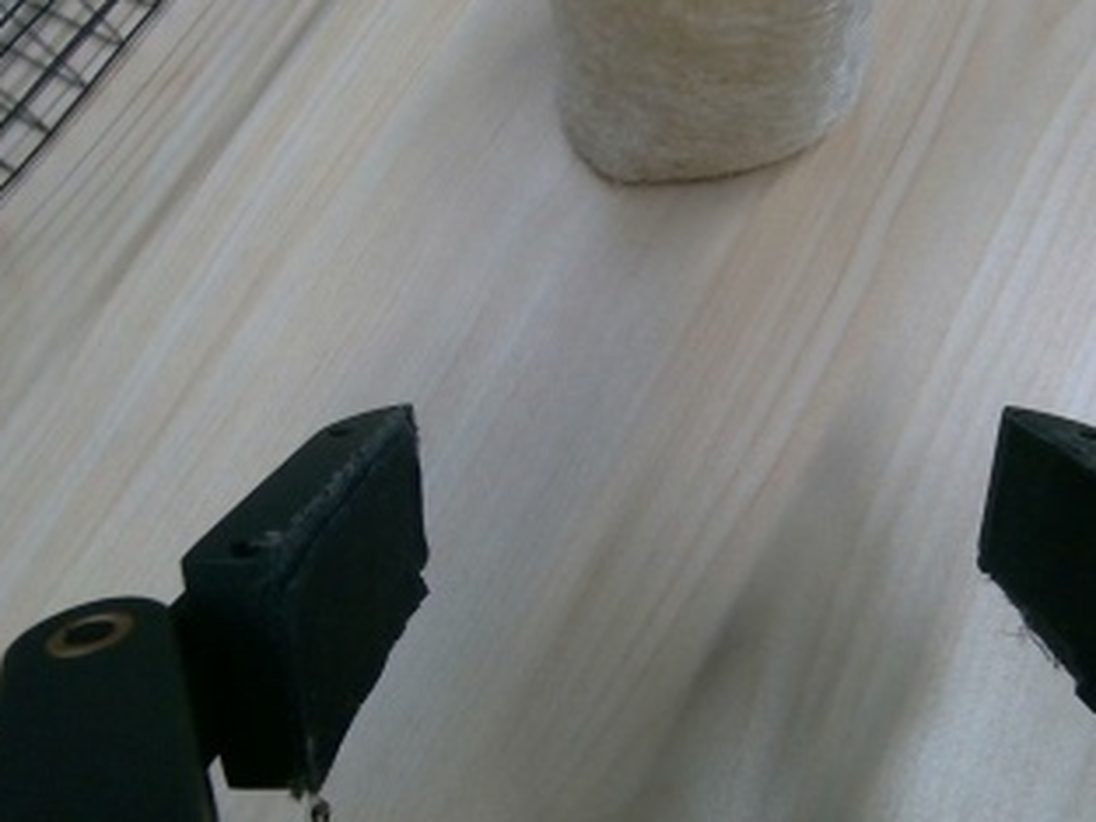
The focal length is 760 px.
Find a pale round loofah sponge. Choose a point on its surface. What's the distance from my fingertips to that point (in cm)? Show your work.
Where the fingertips would meet: pixel (702, 453), depth: about 11.4 cm
Pale round loofah sponge: pixel (712, 68), depth: about 12.8 cm
Ahead = object depth - fingertip depth = 12.8 - 11.4 = 1.4 cm
Right of the fingertips: about 0.3 cm
Down from the fingertips: about -6.4 cm
Straight-line distance = sqrt(ahead^2 + right^2 + down^2) = sqrt(1.4^2 + 0.3^2 + (-6.4)^2) = 6.6 cm
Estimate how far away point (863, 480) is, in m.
0.142
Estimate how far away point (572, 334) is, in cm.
15.4
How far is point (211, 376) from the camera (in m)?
0.157
